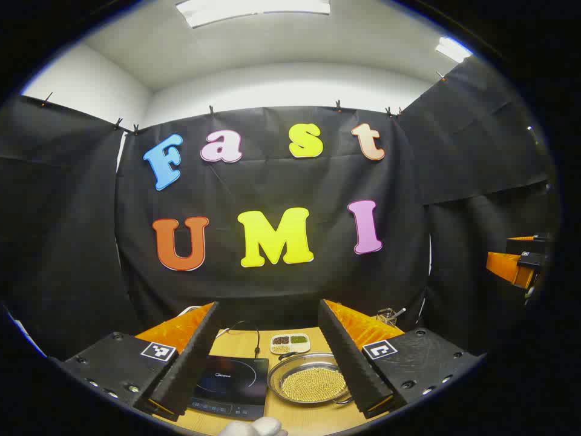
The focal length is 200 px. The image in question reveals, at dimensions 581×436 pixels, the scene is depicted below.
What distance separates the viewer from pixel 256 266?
34.50 inches

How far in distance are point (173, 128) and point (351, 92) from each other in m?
1.265

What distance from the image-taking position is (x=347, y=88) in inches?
43.27

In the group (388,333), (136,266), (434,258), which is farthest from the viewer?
(434,258)

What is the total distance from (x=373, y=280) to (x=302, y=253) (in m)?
0.409

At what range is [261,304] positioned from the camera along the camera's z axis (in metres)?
0.847

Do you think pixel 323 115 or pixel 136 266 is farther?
pixel 323 115

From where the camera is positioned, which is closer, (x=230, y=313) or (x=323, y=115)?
(x=230, y=313)

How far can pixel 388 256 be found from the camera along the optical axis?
91.4 cm

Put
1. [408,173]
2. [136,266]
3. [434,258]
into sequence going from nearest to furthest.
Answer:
[136,266], [434,258], [408,173]

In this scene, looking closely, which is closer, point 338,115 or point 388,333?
point 388,333

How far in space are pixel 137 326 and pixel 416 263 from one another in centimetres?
164.3

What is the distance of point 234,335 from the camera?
2.304ft

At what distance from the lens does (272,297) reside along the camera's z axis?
2.816ft

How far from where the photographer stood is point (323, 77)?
1.120 m

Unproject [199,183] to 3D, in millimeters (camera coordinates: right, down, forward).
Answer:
(-461, -205, 895)

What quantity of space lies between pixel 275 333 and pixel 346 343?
84.0cm

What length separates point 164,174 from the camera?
0.875m

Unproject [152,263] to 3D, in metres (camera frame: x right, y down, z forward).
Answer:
(-0.715, 0.268, 0.796)

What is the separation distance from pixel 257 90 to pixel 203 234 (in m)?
1.222

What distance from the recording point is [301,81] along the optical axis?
1.124 meters

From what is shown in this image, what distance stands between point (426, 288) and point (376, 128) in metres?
1.157

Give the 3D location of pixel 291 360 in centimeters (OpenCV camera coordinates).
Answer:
(1.9, 55.7, 50.1)
